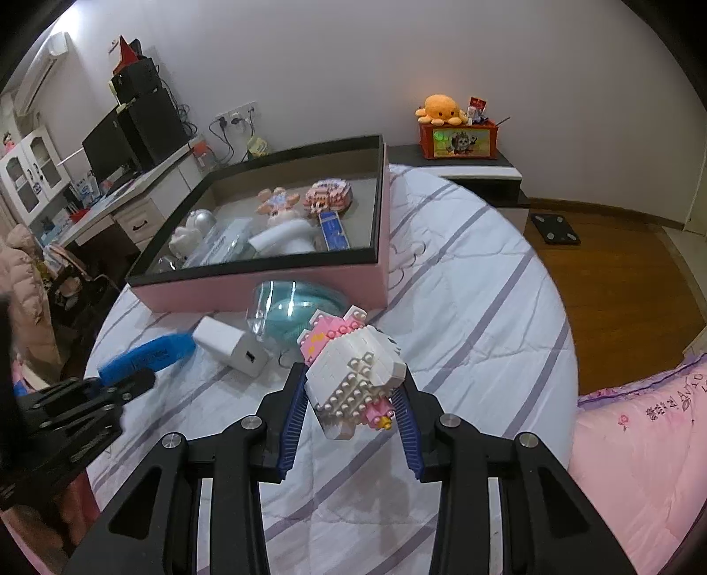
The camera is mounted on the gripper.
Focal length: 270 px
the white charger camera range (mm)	170
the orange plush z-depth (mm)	825
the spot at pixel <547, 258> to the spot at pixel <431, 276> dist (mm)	1233
